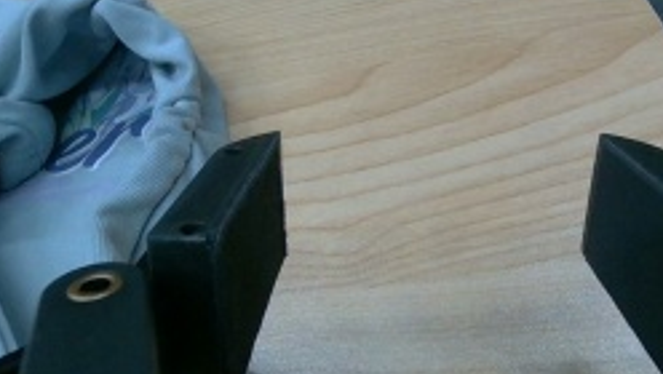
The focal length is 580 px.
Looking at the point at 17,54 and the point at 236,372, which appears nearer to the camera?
the point at 236,372

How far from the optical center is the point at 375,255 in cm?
14.7

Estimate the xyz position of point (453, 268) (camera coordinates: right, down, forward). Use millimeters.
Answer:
(29, 19, 139)

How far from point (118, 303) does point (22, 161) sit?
0.149 meters

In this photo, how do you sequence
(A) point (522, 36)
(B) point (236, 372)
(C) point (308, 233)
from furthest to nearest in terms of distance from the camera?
(A) point (522, 36)
(C) point (308, 233)
(B) point (236, 372)

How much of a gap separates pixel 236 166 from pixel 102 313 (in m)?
0.032

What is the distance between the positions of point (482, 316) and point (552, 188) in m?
0.040

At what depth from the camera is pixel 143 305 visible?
0.220ft

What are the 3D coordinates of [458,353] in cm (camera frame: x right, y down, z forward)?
(2.7, 3.6, 12.5)

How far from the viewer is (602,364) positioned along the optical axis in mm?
115

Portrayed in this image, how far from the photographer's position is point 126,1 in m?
0.183

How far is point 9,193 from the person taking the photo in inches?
7.85

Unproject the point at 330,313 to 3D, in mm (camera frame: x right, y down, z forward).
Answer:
(0, 30, 140)

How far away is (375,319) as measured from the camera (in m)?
0.136

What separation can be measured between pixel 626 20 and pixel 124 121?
0.565ft

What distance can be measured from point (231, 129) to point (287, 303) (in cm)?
7.2

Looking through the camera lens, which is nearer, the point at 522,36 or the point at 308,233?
the point at 308,233

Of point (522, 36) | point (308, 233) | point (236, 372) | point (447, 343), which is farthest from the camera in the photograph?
point (522, 36)

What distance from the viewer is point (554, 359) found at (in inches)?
4.67

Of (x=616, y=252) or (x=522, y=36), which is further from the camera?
(x=522, y=36)

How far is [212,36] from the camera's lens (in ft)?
0.772

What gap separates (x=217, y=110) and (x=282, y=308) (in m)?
0.078

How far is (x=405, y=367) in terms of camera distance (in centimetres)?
12.7
